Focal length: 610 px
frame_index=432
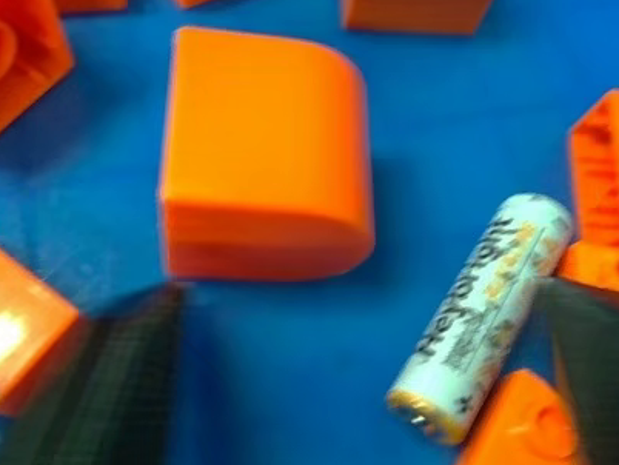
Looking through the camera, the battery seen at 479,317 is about 4.0 inches away.
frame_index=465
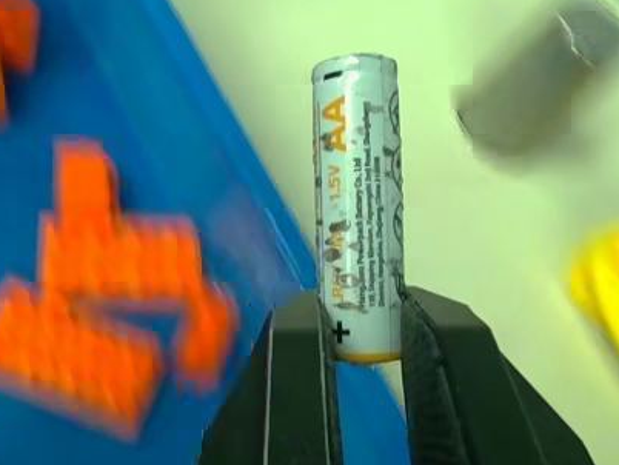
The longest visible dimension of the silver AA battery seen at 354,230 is 1.9 inches.
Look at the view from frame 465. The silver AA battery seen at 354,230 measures 0.5 inches across.
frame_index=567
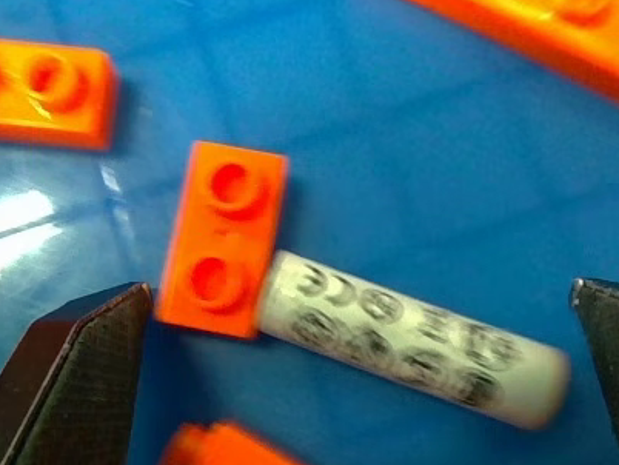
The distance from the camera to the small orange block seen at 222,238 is 4.0 inches.
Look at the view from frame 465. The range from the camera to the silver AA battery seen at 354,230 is 3.7 inches.
